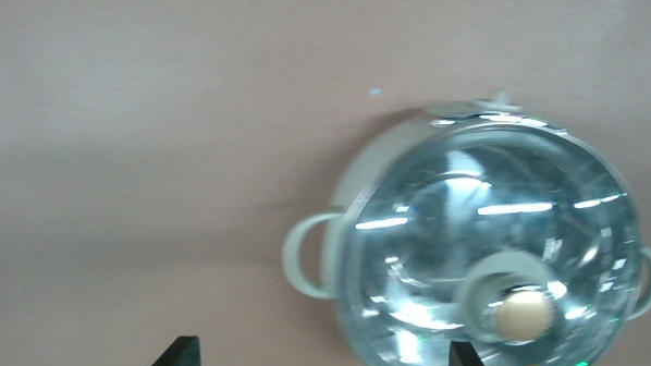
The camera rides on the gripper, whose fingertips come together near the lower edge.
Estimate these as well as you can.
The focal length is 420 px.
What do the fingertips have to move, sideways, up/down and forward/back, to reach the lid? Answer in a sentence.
Shift 15.0 cm to the right, 0.5 cm up and 25.1 cm forward.
